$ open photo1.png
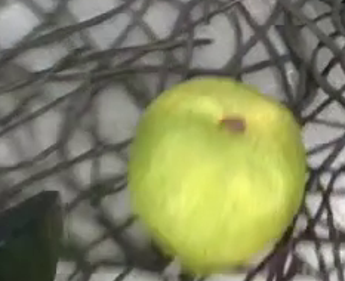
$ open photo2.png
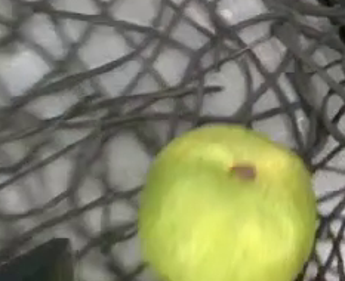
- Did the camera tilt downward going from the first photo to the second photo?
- no
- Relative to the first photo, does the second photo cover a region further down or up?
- up
